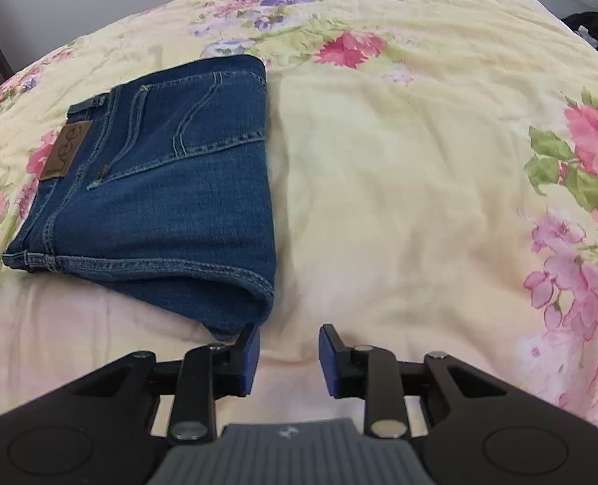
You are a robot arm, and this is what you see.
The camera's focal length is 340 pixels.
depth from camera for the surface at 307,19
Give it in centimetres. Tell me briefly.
The range from the camera to the surface at 307,19 is 41.1 cm.
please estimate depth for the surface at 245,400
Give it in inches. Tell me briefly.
From the lens, the surface at 245,400 is about 6.5 in away.
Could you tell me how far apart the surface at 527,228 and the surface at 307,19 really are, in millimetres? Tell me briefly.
The surface at 527,228 and the surface at 307,19 sit about 404 mm from each other.
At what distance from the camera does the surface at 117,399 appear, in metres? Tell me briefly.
The depth of the surface at 117,399 is 0.061 m.
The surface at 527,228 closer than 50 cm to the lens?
Yes.
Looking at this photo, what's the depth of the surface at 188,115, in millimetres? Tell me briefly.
The surface at 188,115 is at a depth of 267 mm.
